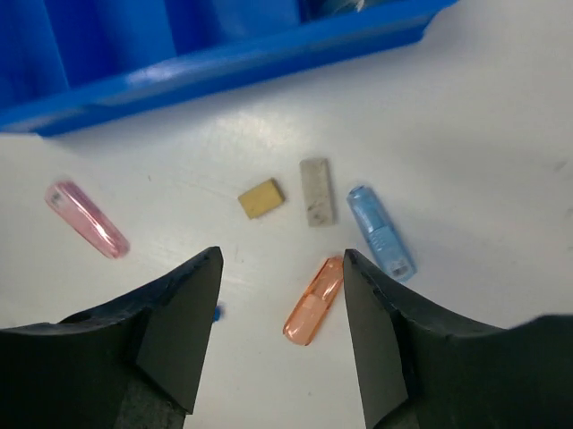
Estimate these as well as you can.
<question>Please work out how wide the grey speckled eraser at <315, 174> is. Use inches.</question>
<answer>0.8in</answer>
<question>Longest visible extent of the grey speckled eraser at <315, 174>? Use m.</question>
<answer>0.056m</answer>
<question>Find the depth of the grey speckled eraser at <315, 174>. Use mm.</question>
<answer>287mm</answer>
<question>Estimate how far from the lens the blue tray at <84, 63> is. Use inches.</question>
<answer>10.3in</answer>
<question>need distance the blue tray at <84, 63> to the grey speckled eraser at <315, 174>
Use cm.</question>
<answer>19.5cm</answer>
